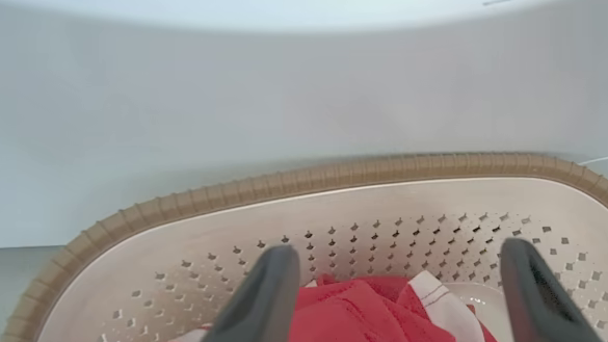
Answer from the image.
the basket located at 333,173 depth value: 0.23m
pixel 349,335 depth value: 0.21m
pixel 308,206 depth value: 0.24m
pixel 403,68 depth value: 0.17m
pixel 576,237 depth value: 0.24m
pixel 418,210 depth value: 0.25m
